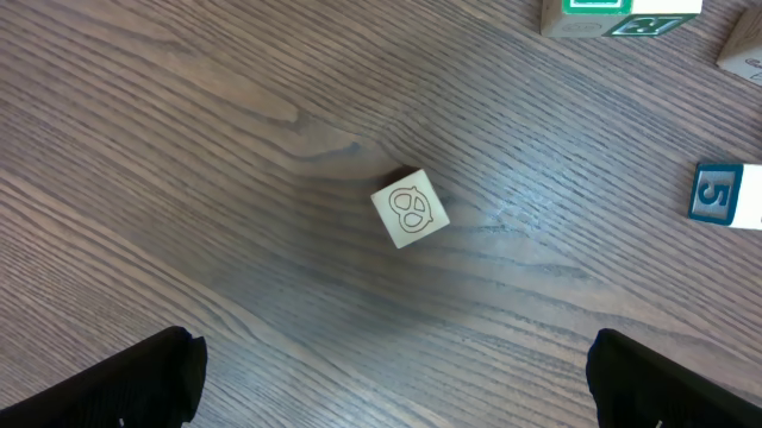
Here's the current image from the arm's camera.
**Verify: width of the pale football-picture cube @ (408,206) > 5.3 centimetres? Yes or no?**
No.

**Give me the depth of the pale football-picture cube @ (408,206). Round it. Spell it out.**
Nineteen centimetres.

